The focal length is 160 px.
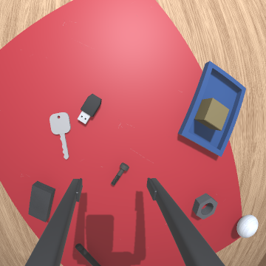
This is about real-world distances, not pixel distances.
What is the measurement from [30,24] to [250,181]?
43.5cm

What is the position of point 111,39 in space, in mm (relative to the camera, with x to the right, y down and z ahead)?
(-23, -120, 183)

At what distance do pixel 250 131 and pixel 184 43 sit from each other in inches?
6.56

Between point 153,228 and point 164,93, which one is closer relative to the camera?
point 164,93

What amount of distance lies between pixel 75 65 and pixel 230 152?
0.25 m

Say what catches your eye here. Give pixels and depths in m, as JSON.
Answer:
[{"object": "bolt", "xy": [120, 173], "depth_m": 0.195}, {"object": "nut", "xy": [207, 209], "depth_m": 0.214}, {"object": "plug", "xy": [89, 108], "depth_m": 0.183}, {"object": "marker", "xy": [86, 255], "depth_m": 0.206}, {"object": "cube", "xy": [212, 114], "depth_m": 0.172}, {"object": "block", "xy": [41, 201], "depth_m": 0.184}]

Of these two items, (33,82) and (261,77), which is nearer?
(33,82)

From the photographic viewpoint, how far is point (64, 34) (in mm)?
177

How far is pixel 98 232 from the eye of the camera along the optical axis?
213 mm

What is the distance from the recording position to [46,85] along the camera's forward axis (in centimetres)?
18.3

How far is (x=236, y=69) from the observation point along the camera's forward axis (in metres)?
0.20

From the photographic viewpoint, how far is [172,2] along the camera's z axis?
0.599 feet

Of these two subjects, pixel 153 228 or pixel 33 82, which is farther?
pixel 153 228

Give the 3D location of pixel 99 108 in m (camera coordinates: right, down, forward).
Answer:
(-0.041, -0.029, 0.192)

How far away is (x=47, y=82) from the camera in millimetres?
183

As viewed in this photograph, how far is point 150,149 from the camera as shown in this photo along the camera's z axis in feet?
0.67

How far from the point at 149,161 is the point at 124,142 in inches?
1.55

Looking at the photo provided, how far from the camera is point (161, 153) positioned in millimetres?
205
